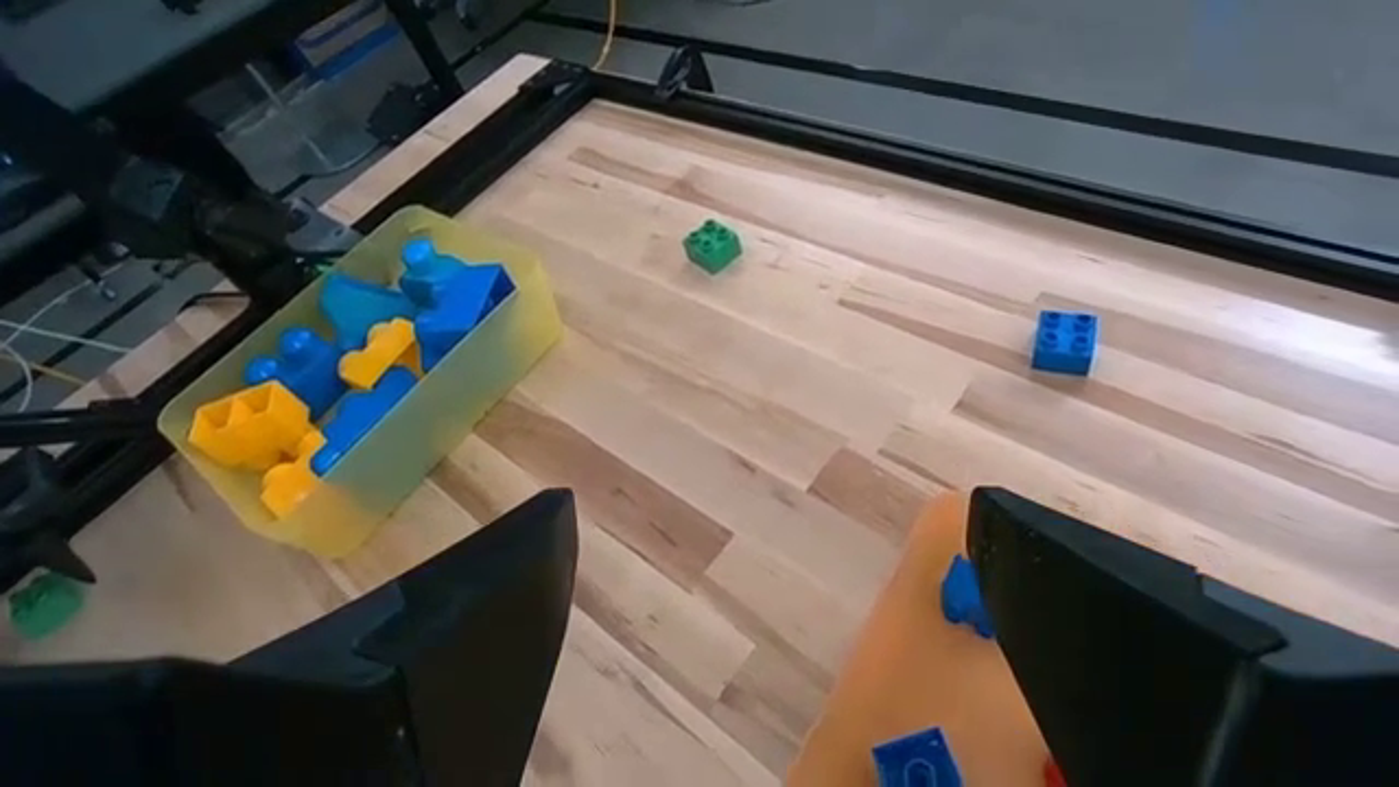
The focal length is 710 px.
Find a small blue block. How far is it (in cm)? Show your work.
Pixel: (1065, 335)
Opposite edges: (1061, 373), (1068, 312)
Apparent size = √((1068 − 1061)² + (373 − 312)²) = 61 px
Real size ≈ 3.8 cm
Depth = focal length × real size ÷ apparent size = 710 × 3.8 ÷ 61 = 44.2 cm
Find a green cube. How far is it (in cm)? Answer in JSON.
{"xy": [711, 243], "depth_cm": 54.9}
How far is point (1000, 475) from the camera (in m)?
0.400
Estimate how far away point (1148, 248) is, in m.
0.468
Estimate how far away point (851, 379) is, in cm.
46.5
